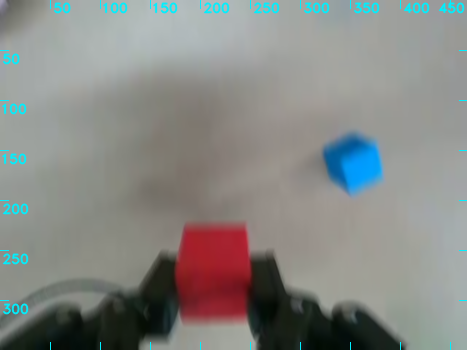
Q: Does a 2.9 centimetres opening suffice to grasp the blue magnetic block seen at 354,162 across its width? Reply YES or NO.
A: NO
